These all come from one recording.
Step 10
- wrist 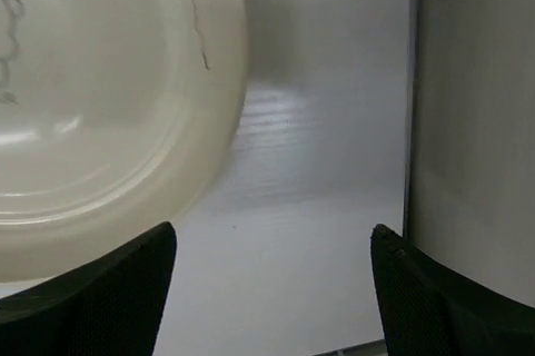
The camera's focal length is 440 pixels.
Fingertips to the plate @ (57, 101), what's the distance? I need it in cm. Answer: 10.4cm
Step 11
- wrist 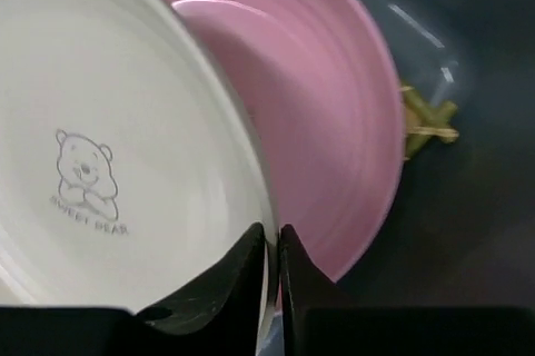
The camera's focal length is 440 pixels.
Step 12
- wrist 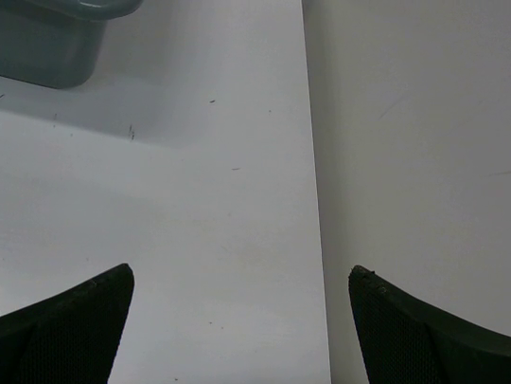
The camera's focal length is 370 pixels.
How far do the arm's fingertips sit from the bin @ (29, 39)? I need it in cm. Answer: 27.5cm
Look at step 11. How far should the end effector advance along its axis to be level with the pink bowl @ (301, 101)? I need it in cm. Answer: 10.1cm
